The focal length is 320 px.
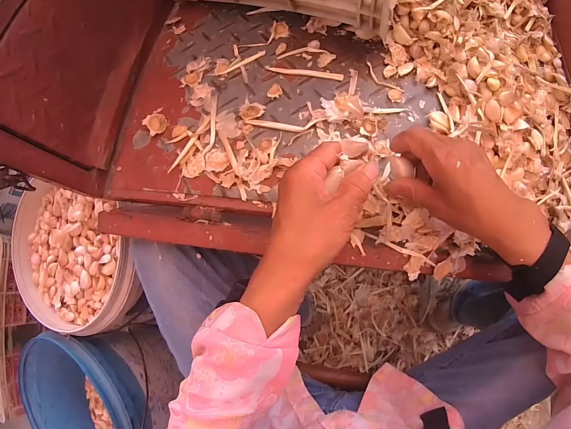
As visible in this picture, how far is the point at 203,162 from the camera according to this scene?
0.325 m

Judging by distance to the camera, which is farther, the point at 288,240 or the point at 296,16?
the point at 296,16

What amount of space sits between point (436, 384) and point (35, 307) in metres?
0.640

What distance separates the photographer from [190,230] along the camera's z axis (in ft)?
1.043

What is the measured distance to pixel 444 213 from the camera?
23.5 centimetres

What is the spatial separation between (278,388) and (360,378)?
0.815ft

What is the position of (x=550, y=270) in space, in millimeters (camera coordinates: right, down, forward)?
(209, 40, 180)

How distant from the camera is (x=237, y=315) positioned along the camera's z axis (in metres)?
0.210

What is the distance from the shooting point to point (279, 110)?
34.1cm

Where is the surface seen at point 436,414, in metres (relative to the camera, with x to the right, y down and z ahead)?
(0.179, 0.236, 0.286)

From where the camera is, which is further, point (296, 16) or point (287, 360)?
point (296, 16)

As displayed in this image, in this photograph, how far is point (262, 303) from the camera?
8.25 inches

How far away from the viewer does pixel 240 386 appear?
0.211m

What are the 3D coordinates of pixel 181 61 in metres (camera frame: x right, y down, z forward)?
(-0.137, -0.200, 0.361)

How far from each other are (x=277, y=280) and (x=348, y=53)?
29.4 centimetres

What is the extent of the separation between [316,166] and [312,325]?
0.486 m

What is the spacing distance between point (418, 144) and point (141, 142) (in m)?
0.300

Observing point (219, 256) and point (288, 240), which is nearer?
point (288, 240)

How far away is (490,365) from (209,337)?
0.304 m

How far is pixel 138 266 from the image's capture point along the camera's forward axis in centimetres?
35.5

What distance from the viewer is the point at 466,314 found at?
0.503 meters
